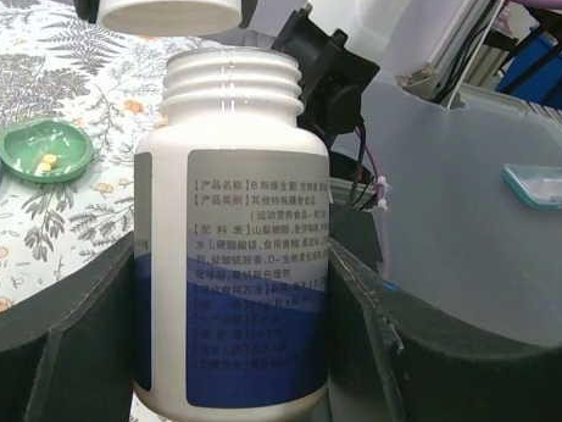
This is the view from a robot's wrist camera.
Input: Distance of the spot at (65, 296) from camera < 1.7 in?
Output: Nope
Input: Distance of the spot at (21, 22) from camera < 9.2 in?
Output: Nope
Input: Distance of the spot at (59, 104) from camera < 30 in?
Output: Yep
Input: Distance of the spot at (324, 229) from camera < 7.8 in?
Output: Yep
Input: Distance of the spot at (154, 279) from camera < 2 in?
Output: Nope
